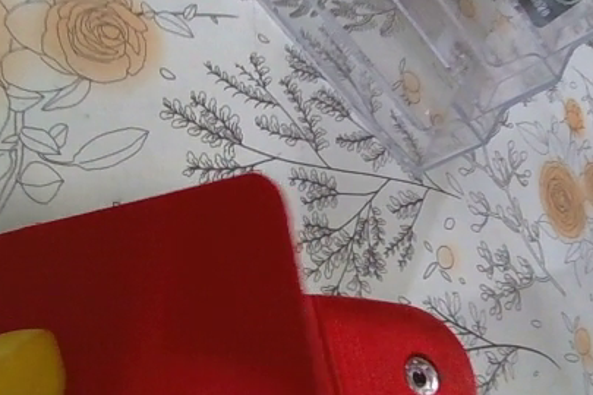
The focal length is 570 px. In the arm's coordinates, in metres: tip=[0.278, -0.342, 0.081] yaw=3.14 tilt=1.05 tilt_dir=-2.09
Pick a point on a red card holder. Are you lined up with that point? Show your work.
Red card holder: at (217, 381)
Going straight down, the gripper lands at: (175, 365)
Offset right in the picture ≈ -0.015 m, ignoring height (the point only appears right of the landing spot because of the viewpoint)
Offset up in the picture ≈ -0.004 m
Picture right, in the arm's axes = (cos(yaw), sin(yaw)) = (cos(3.14), sin(3.14)) = (-1.000, 0.002)
Picture up, in the arm's axes = (-sin(yaw), cos(yaw)) = (-0.002, -1.000)
Move = offset right * picture right + offset up * picture up = -0.015 * (-1.000, 0.002) + (-0.004) * (-0.002, -1.000) = (0.015, 0.004) m
Target = tip + move = (0.278, -0.342) + (0.015, 0.004) = (0.293, -0.338) m
Length of the move = sqrt(0.015^2 + 0.004^2) = 0.016 m
Lined up (within 0.02 m)? 0.016 < 0.02, so yes
